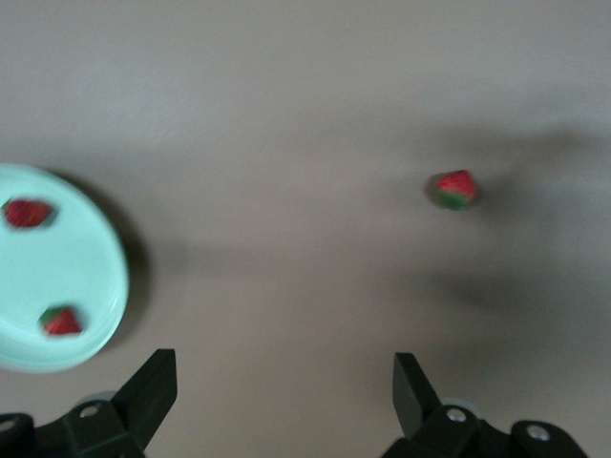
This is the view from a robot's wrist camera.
1. Turned upside down by a half turn, would the image show the red strawberry near x=22, y=212 in its right half?
a) yes b) no
a
2. To blur out the red strawberry near x=22, y=212 for privacy, which half of the image can stay sharp, right or left?
a) left b) right
b
3. Hit the plate near x=69, y=261 sideways toward the farthest side edge of the frame. Which way is that, left or right?
a) right b) left
a
